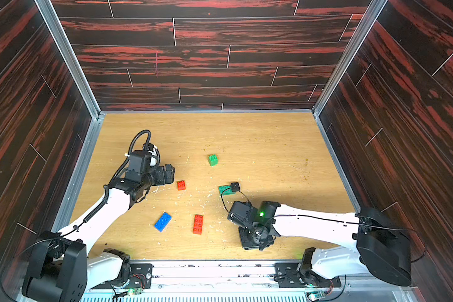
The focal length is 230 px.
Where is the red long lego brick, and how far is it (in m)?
(198, 221), 0.856 m
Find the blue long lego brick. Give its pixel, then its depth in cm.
(164, 220), 84.8 cm
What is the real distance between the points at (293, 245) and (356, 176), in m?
0.415
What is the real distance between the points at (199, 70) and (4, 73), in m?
0.693
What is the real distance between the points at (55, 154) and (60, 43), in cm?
44.4
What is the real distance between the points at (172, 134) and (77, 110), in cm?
46.0
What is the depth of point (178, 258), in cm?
79.6
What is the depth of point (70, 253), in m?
0.411
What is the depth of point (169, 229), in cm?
84.7
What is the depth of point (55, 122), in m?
0.909
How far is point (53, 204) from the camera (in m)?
0.908
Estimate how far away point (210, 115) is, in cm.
121.7
